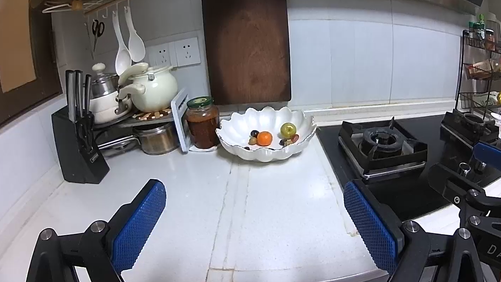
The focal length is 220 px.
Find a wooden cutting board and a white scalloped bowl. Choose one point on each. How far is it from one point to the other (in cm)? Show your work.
Wooden cutting board: pixel (246, 45), depth ≈ 65.4 cm
White scalloped bowl: pixel (293, 149), depth ≈ 51.8 cm
Offset across the image ≈ 32.7 cm
Depth offset = 65.4 − 51.8 = 13.6 cm
Straight-line distance = √(offset across the image² + depth offset²) = √(32.7² + 13.6²) = 35.4 cm
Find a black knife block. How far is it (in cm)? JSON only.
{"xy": [79, 147], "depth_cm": 44.5}
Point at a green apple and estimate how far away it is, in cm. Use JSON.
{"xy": [289, 130], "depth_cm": 63.1}
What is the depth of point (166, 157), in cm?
62.7
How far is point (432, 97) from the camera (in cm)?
71.3
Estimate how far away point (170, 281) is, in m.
0.26
